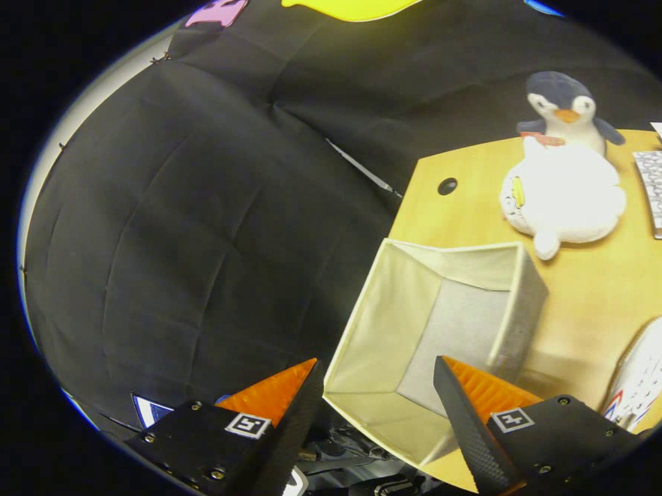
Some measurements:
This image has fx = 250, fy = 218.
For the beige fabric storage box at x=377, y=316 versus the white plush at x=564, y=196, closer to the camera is the white plush.
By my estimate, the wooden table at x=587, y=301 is 17.3 cm from the camera.
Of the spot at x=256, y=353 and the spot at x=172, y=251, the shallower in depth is the spot at x=172, y=251.
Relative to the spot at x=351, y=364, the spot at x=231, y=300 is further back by 50.8 cm.
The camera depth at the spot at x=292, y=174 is 86.5 cm.
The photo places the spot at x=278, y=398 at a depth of 9.2 cm.
